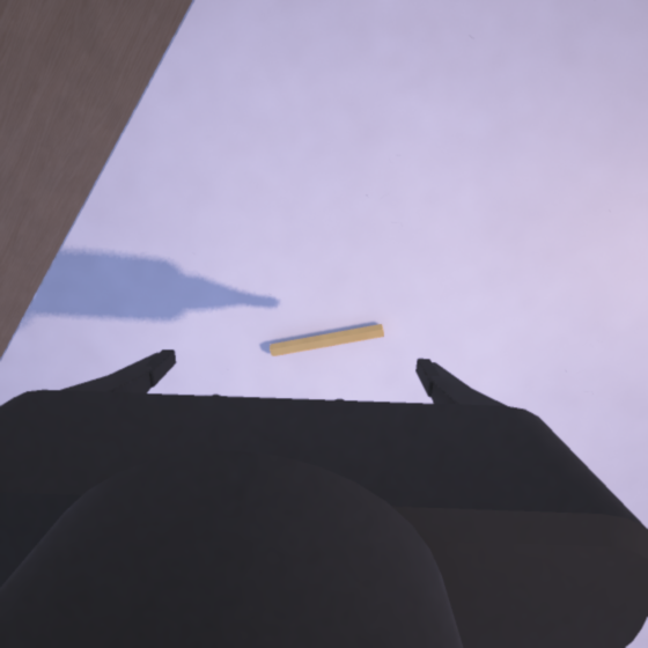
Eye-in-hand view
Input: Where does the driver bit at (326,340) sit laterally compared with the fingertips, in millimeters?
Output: Right 13 millimeters
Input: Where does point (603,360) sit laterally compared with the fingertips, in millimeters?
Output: Right 191 millimeters
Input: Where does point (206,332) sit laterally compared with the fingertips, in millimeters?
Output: Left 66 millimeters
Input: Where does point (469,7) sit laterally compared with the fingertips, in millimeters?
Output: Right 82 millimeters
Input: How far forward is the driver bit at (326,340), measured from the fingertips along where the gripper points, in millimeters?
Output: Roughly 67 millimeters
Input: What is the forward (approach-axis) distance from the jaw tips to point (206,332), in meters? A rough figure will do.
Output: Roughly 0.08 meters
